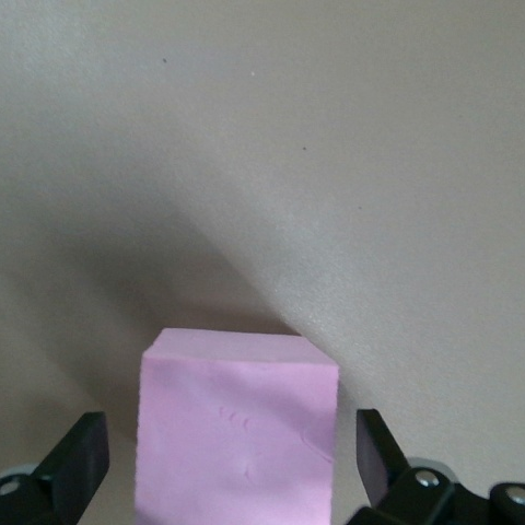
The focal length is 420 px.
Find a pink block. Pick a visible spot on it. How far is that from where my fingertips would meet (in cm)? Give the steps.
Where the fingertips would meet: at (232, 418), depth ~ 16.4 cm
Pink block: at (237, 407), depth ~ 12.8 cm
Forward = object depth - fingertip depth = 12.8 - 16.4 = -3.6 cm
Right of the fingertips ~ 0.4 cm
Down from the fingertips ~ -1.6 cm
Total distance = sqrt(forward**2 + right**2 + down**2) = sqrt((-3.6)**2 + 0.4**2 + (-1.6)**2) = 4.0 cm
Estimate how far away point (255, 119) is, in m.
0.191
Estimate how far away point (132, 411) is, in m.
0.186
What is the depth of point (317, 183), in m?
0.193
